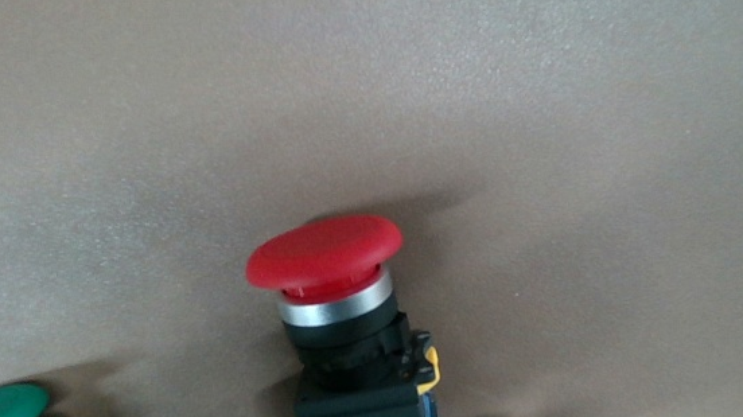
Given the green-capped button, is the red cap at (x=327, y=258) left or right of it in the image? Right.
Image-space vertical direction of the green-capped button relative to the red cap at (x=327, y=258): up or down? Down.
